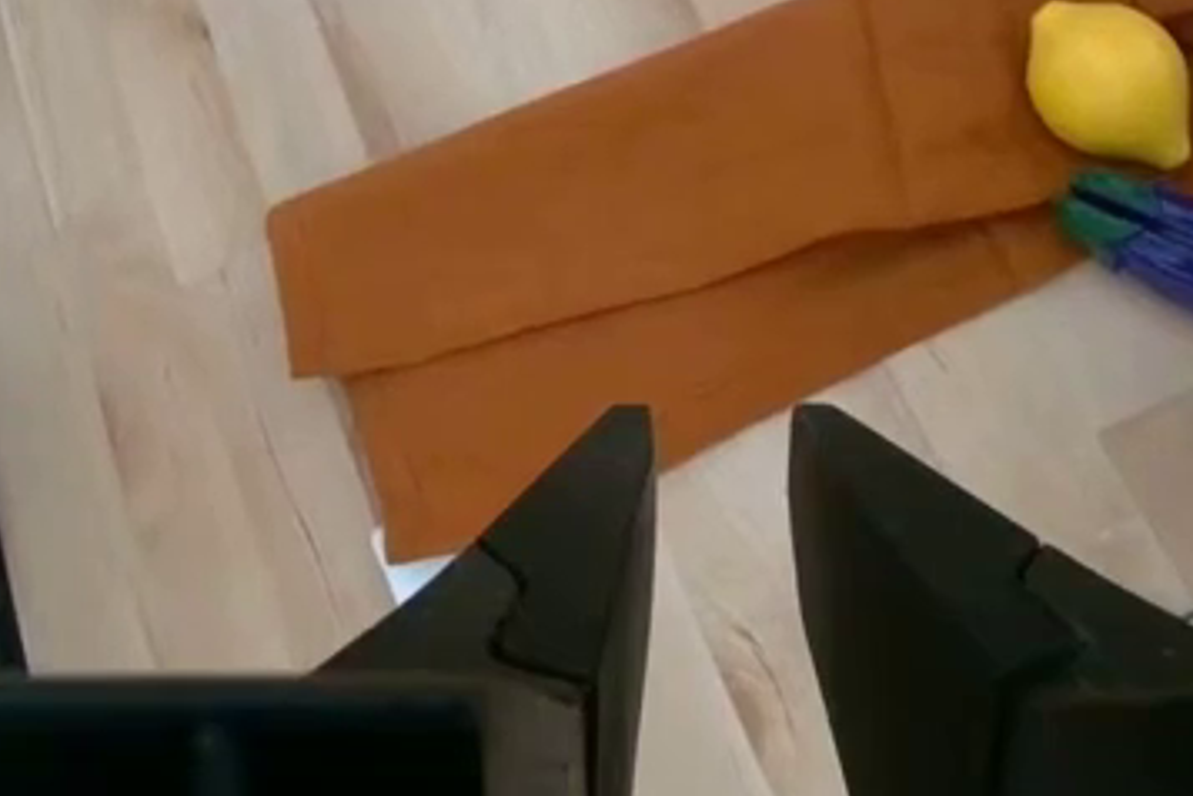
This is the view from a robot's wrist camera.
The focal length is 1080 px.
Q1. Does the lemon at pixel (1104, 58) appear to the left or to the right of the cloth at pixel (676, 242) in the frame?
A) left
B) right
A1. B) right

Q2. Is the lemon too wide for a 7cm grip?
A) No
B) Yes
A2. A) No

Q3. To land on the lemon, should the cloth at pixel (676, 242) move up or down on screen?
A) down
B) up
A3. B) up

